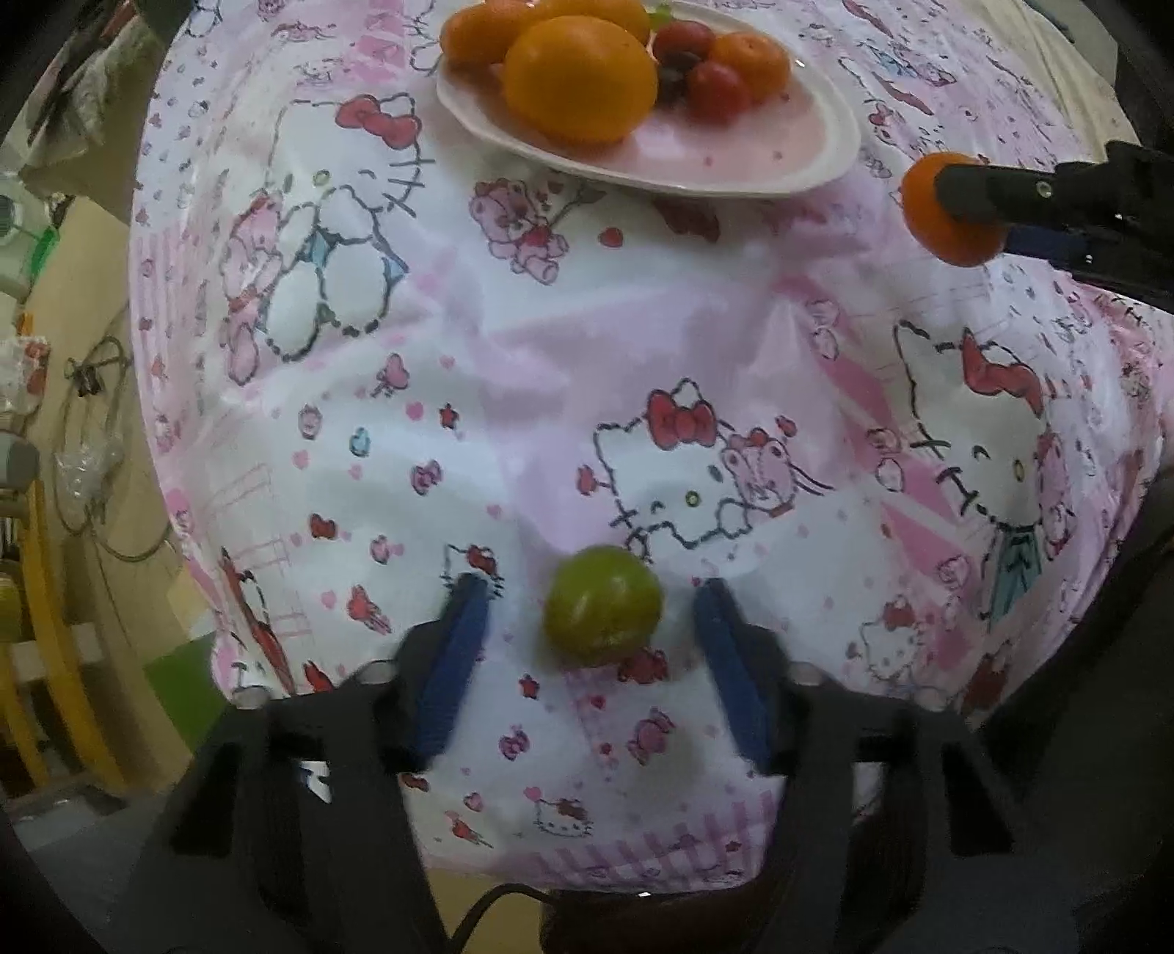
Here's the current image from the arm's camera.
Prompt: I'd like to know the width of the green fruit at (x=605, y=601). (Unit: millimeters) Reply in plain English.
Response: Somewhere near 29 mm.

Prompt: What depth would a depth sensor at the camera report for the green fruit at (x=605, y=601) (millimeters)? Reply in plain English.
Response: 107 mm.

